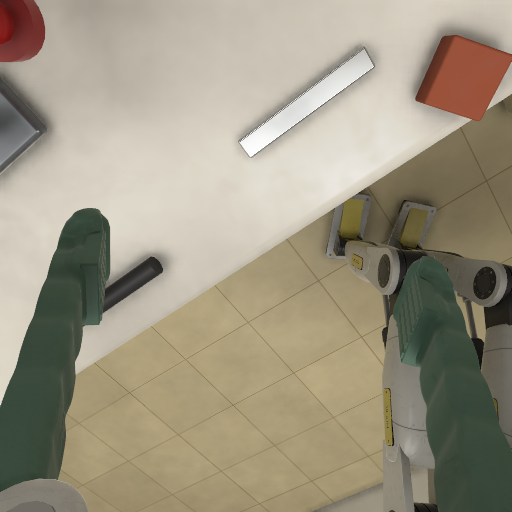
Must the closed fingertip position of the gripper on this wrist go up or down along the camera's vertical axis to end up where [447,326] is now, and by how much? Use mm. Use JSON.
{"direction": "down", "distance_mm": 20}

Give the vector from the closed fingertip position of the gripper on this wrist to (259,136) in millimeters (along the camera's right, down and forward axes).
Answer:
(1, -86, 101)

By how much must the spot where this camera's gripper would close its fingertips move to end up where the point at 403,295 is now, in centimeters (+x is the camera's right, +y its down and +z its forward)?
(6.2, 1.3, -0.4)

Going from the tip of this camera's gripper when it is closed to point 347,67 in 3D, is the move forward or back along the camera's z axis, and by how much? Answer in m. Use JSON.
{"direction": "forward", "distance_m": 0.081}

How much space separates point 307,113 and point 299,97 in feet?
0.038

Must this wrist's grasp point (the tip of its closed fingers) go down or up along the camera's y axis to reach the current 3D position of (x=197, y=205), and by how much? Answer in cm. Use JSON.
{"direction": "up", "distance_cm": 4.2}

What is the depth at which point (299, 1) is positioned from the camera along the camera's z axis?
0.808 feet

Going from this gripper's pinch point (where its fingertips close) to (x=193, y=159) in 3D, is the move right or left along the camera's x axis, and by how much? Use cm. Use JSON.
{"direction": "left", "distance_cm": 4.6}

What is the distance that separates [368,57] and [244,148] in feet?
0.318

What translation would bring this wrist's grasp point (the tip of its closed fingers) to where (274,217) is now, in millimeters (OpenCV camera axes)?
(13, -34, 134)

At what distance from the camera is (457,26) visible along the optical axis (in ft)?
0.826

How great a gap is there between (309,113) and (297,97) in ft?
0.043

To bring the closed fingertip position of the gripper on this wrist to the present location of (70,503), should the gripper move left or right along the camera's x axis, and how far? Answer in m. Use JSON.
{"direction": "left", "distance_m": 0.031}

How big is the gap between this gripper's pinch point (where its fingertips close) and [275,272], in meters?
1.208

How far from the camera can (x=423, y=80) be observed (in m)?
0.263

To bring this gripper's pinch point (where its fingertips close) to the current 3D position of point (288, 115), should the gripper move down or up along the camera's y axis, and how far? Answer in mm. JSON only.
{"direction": "up", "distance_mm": 98}

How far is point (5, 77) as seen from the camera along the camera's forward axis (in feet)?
0.877

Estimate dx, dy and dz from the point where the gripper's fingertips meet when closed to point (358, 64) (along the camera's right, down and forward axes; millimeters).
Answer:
(64, -125, 80)

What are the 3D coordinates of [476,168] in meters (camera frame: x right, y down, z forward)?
(0.660, -0.262, 1.213)

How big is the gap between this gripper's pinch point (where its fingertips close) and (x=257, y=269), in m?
1.202
